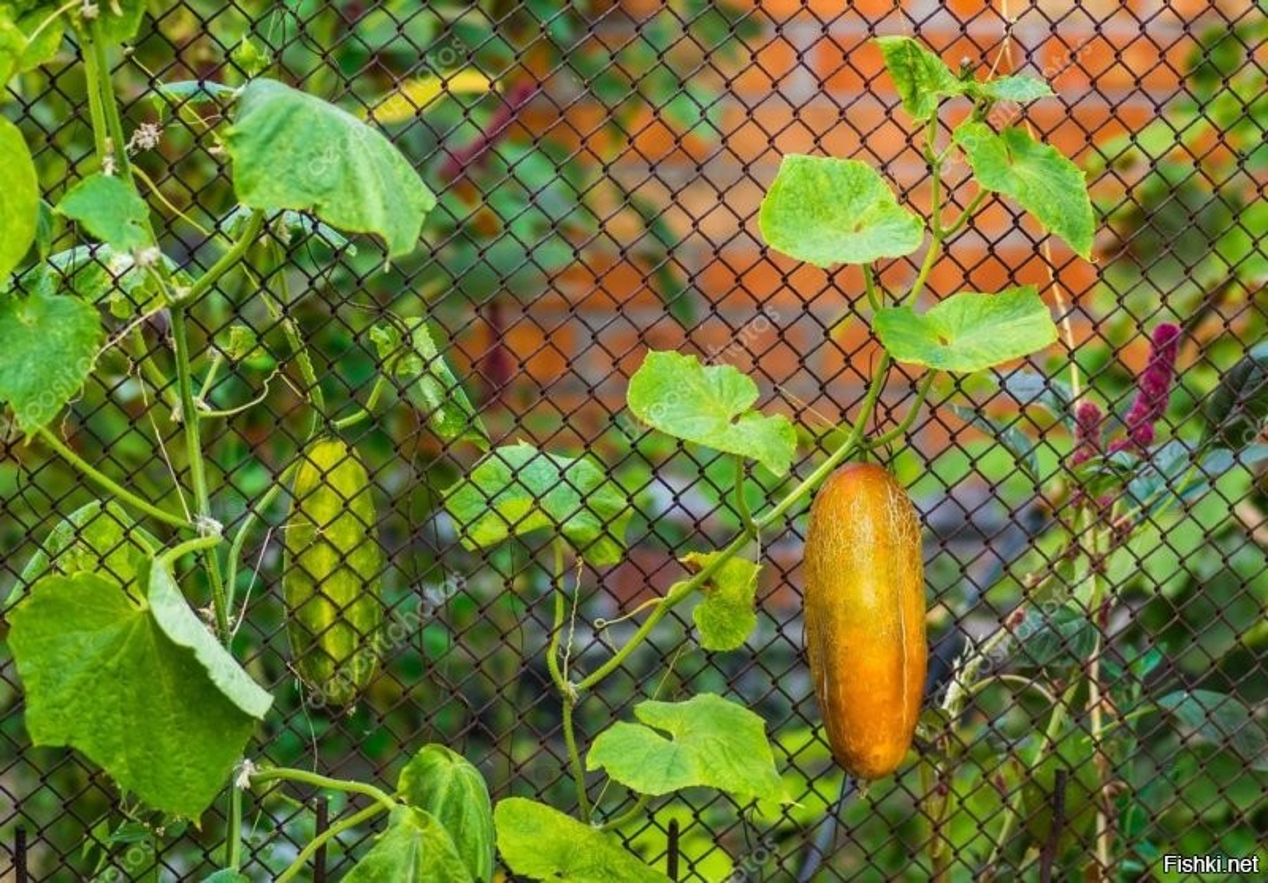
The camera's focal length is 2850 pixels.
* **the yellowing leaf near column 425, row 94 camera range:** 195.2 centimeters
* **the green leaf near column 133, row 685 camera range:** 145.6 centimeters
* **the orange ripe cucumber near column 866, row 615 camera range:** 159.5 centimeters
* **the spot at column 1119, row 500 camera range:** 185.1 centimeters
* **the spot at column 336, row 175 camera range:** 142.4 centimeters
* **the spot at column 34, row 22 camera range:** 150.4 centimeters
